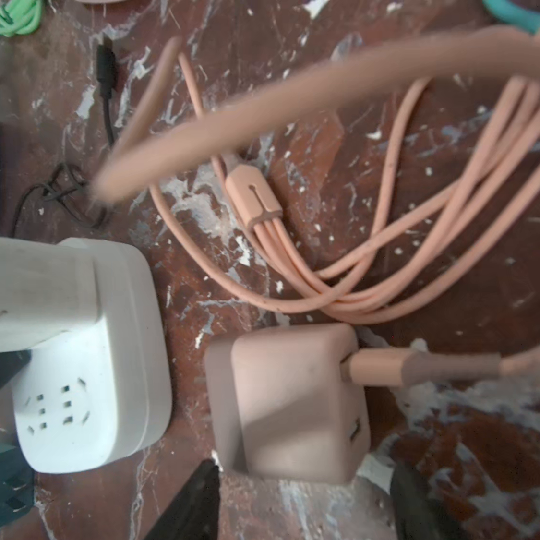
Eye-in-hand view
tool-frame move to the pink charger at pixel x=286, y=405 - left 0.1 in; up 0.8 in; forward 0.2 in
